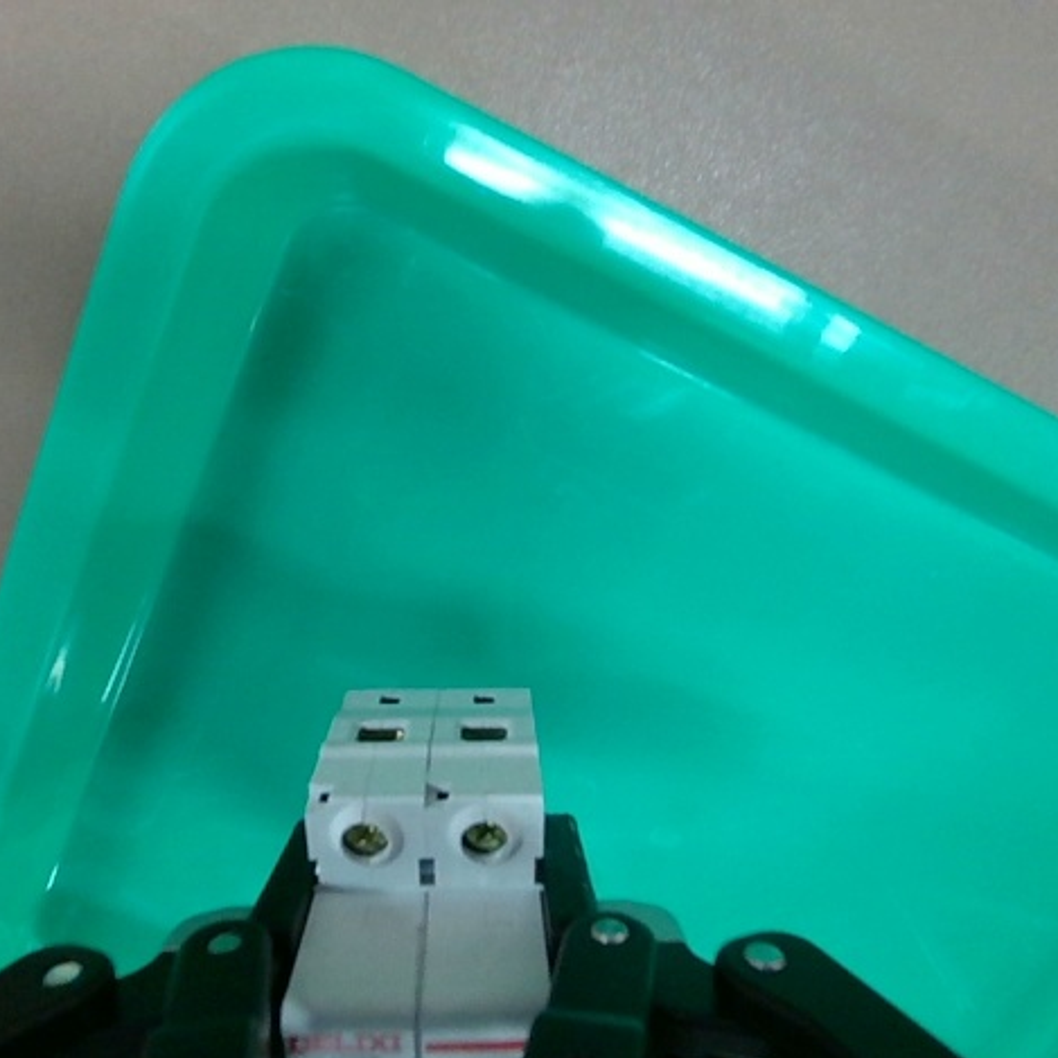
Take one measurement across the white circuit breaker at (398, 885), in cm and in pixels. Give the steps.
True size ≈ 3.3 cm
Endpoints: (319, 885), (538, 885)
Size in pixels = 538 − 319 = 219 px
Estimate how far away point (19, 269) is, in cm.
17.5
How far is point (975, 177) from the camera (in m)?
0.173
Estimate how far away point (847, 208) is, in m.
0.174
